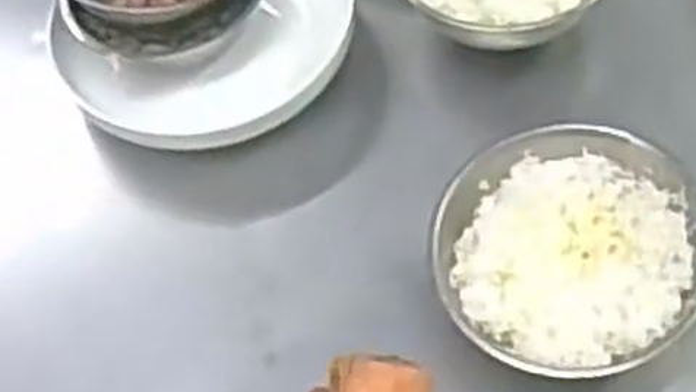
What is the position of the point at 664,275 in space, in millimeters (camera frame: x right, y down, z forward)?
(196, 49, 706)

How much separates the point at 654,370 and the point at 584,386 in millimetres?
45

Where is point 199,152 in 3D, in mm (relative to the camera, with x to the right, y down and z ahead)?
(-108, -32, 857)

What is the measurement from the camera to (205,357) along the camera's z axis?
2.511ft

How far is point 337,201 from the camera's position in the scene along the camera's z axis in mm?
827

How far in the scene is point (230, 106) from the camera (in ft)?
2.74

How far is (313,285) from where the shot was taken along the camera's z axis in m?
0.79

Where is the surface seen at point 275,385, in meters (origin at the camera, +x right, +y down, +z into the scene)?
(-0.046, 0.122, 0.757)

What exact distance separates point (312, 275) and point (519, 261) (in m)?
0.15

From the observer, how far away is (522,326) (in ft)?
2.33

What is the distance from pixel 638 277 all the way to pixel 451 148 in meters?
0.19

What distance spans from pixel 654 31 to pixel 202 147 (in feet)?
1.17

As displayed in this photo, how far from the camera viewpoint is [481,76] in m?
0.88

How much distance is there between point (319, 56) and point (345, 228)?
13.1 centimetres

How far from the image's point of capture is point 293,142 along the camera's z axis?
85.8 cm

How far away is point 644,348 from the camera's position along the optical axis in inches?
27.22

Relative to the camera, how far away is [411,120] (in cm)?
85.4

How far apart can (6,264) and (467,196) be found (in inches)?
12.94
